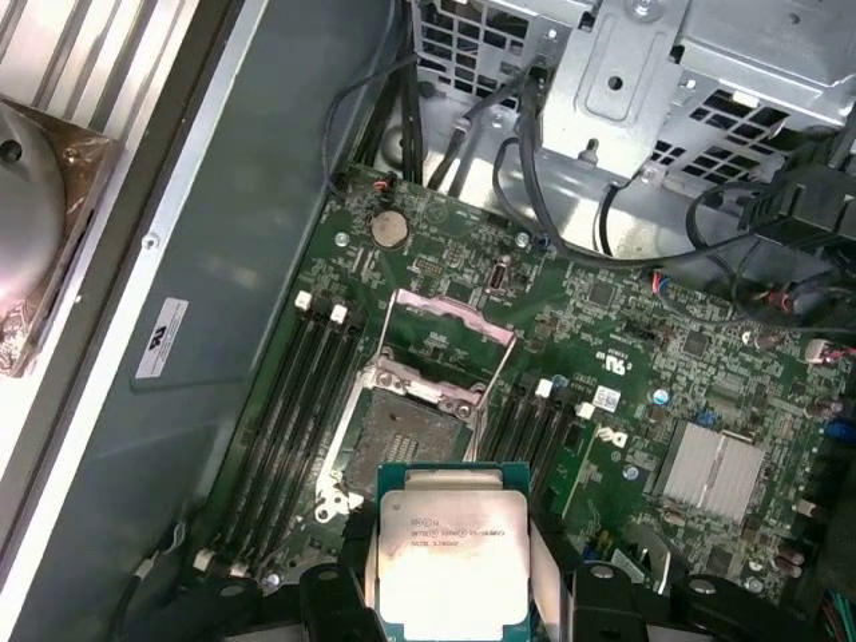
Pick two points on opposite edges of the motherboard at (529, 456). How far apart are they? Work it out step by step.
True size ≈ 30.9 cm
Edges: (263, 361), (798, 553)
Size in the image = √((798 - 263)² + (553 - 361)²) = 568 px
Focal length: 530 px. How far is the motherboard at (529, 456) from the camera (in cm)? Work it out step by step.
Distance = focal length · true size / size in the image = 530 · 30.9 / 568 = 28.8 cm
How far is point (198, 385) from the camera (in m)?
0.233
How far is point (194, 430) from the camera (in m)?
0.247
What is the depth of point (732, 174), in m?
0.285
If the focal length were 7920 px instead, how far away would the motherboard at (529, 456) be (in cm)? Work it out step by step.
Distance = focal length · true size / size in the image = 7920 · 30.9 / 568 = 430.9 cm
